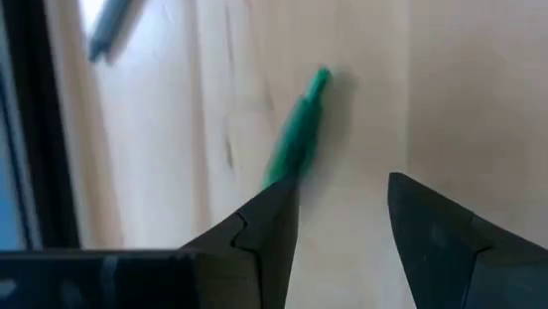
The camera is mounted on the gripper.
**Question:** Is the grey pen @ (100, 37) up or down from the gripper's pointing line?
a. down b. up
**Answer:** b. up

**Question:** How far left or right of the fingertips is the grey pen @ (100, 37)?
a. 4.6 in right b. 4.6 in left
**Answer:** b. 4.6 in left

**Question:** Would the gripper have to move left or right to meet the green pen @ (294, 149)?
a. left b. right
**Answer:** a. left

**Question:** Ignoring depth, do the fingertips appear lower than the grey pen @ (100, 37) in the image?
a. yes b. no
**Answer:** a. yes

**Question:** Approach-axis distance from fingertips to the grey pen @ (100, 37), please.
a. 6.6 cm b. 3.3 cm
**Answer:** a. 6.6 cm

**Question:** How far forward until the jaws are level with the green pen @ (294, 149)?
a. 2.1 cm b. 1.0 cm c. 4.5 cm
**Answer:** a. 2.1 cm

